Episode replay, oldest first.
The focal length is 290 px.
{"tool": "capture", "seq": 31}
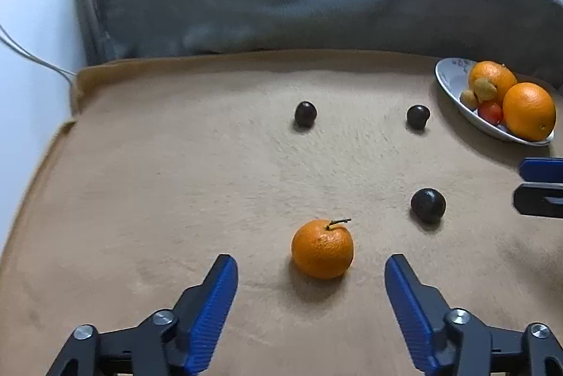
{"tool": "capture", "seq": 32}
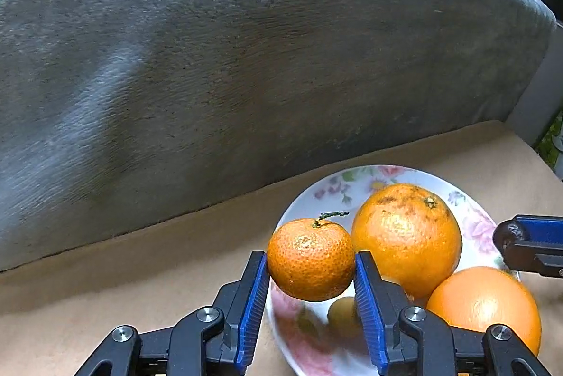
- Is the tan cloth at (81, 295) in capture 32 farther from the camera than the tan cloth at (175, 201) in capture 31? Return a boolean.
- false
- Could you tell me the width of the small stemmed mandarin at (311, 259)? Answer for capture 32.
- 33 mm
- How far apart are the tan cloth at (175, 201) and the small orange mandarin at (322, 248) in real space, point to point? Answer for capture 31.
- 118 mm
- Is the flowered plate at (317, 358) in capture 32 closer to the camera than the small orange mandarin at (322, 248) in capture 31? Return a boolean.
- true
